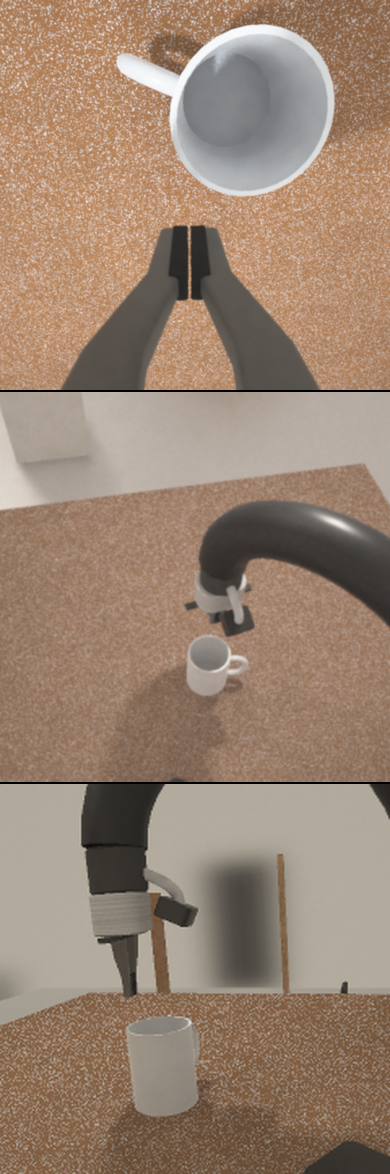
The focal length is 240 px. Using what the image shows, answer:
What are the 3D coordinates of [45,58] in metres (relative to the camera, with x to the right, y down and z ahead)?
(-0.113, -0.104, 0.185)

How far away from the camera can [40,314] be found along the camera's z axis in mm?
311

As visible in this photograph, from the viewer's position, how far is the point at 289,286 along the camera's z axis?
0.295 meters

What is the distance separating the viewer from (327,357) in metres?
0.363

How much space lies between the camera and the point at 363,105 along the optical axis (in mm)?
201

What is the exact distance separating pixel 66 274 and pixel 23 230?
0.068 m

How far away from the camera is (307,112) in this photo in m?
0.132

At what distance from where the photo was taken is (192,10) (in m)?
0.172

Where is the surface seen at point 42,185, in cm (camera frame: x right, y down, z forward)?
(-14.6, -0.9, 23.1)

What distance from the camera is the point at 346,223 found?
255mm

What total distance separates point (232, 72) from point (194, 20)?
4.5 cm

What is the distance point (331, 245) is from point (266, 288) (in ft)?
0.303

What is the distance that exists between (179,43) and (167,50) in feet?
0.035

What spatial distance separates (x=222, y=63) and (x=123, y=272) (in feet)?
0.782

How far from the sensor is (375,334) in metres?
0.340

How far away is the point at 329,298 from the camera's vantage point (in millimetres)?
304

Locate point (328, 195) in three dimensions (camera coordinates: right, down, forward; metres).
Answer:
(0.135, 0.001, 0.240)

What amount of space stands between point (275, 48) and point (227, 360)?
403 mm
